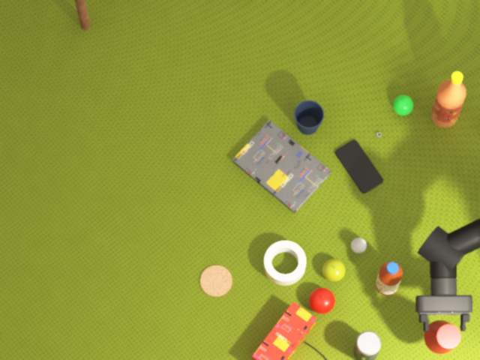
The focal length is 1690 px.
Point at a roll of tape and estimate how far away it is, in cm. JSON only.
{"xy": [289, 249], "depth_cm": 463.6}
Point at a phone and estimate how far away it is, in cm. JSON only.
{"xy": [358, 166], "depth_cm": 473.5}
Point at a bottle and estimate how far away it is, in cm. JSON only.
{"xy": [388, 278], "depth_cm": 449.3}
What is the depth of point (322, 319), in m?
4.613
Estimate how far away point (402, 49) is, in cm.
485.0
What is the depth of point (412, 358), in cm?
458.1
